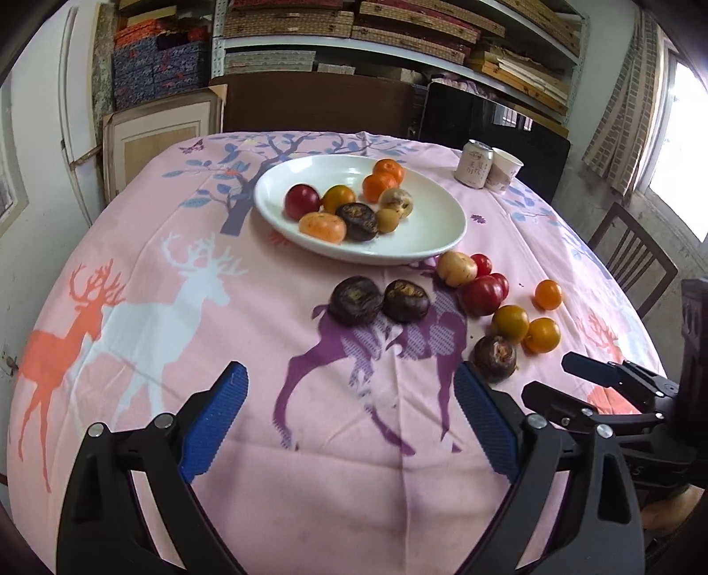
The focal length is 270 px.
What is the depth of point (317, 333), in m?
0.207
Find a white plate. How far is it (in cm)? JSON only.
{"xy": [436, 224], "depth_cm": 32.5}
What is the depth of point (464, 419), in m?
0.171
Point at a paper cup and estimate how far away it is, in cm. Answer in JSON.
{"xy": [505, 168], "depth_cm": 44.0}
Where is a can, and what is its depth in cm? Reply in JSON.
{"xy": [478, 156], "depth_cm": 43.3}
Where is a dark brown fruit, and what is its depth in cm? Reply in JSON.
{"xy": [406, 302], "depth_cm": 21.7}
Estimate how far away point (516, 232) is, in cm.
37.9
